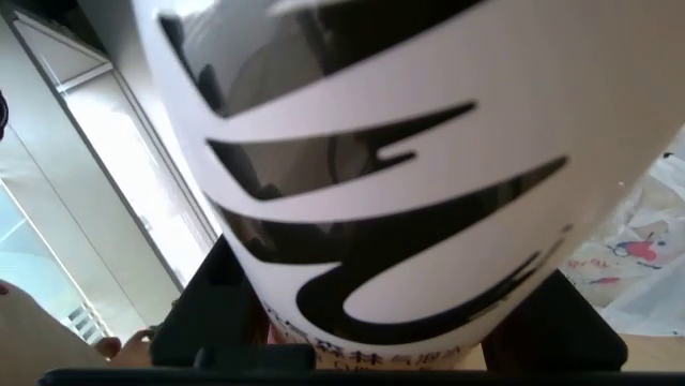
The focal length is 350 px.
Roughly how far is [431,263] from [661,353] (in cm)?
38.4

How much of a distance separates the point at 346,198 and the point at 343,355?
42mm

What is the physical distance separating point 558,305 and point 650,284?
0.363 meters

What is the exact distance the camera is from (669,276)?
32.9 cm

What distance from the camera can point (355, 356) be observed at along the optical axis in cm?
7.2

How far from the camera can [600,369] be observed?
65 mm

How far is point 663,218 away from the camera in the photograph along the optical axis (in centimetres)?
38.6

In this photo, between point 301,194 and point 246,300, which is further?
point 246,300

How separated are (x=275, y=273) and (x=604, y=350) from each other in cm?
6.5

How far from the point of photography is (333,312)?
0.063m

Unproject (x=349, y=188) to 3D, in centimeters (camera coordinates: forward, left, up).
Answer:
(4.7, -0.1, 0.1)

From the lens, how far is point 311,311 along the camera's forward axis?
6.5cm

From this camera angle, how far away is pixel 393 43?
0.038 meters

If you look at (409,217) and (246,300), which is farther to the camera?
(246,300)

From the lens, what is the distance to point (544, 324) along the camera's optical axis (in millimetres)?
72

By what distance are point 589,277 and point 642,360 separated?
0.096 meters

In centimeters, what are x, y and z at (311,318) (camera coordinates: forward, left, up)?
(6.7, 0.5, -2.4)

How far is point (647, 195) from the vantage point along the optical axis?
1.328 feet

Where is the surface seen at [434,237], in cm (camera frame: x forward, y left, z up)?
(5.0, -1.4, -0.6)

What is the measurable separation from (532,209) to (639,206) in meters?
0.500
